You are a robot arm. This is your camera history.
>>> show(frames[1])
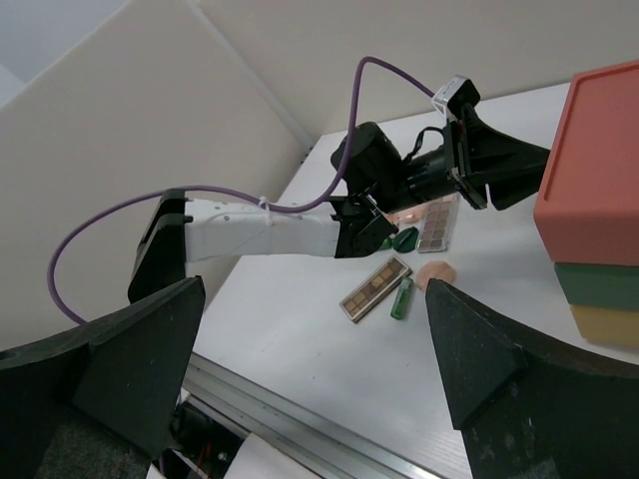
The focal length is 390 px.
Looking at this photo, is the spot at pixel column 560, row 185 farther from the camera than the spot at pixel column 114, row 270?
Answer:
no
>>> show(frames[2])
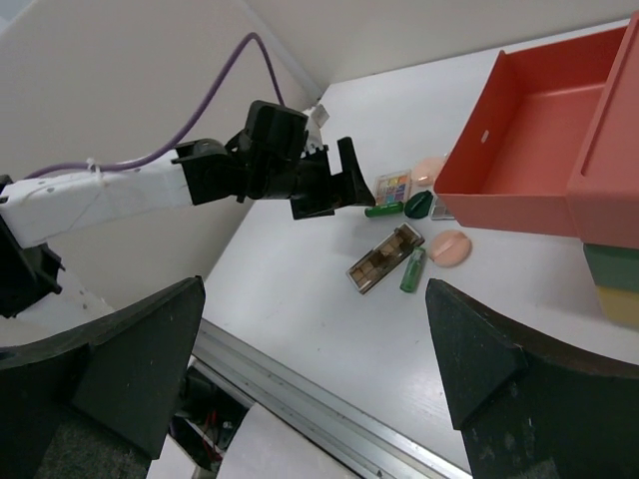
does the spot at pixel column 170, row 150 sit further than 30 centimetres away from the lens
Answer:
yes
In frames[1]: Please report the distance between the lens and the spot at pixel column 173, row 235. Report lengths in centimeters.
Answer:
40.4 centimetres
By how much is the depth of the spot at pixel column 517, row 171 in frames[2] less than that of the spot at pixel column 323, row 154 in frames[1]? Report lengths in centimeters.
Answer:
71.7 centimetres
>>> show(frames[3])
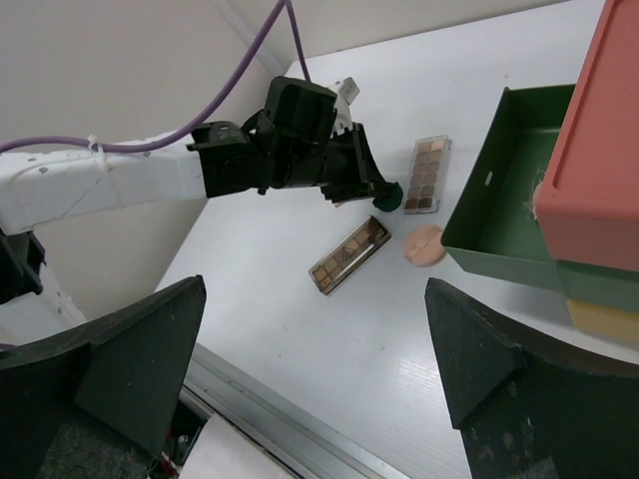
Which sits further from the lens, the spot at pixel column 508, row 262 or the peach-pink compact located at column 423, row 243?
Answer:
the peach-pink compact located at column 423, row 243
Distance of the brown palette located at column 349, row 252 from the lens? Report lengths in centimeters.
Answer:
57.1 centimetres
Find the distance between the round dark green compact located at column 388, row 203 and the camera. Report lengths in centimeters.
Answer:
57.1 centimetres
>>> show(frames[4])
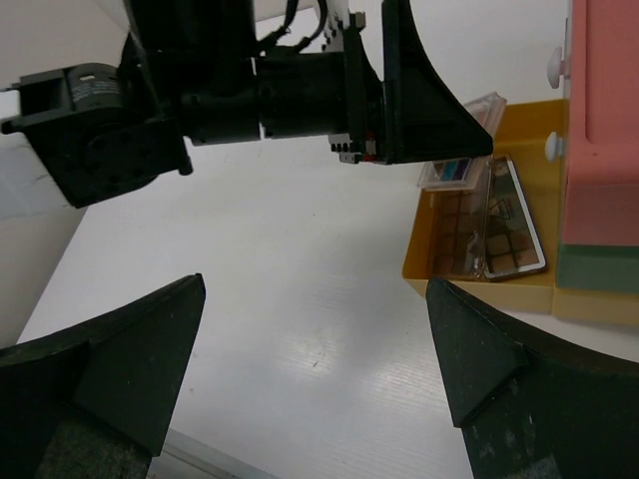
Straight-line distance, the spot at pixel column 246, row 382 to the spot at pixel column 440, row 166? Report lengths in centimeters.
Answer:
30.1 centimetres
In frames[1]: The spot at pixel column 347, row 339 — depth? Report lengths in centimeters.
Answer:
62.9 centimetres
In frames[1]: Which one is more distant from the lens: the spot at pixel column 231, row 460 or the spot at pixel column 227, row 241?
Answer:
the spot at pixel column 231, row 460
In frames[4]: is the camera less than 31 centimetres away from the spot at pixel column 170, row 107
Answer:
yes
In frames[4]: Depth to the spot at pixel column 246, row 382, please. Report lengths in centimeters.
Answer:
42.6 centimetres
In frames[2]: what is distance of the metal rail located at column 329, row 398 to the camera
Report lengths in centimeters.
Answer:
54.5 centimetres
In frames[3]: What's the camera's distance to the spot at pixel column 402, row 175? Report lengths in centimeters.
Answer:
59.5 centimetres
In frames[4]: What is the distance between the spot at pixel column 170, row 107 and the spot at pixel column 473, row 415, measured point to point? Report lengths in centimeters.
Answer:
21.1 centimetres
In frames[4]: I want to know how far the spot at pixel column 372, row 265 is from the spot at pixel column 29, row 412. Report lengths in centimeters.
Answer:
37.0 centimetres
